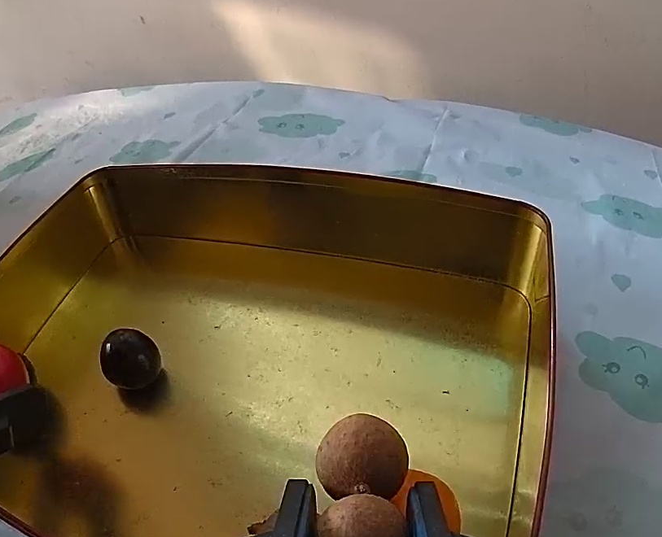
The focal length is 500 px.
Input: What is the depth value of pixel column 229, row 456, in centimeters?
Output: about 17.2 centimeters
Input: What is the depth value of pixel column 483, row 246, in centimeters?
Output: about 21.6 centimeters
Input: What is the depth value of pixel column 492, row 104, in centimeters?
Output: about 49.5 centimeters
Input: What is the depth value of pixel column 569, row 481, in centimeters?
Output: about 15.1 centimeters
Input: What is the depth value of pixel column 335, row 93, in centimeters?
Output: about 42.0 centimeters
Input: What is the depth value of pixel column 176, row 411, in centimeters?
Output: about 19.0 centimeters
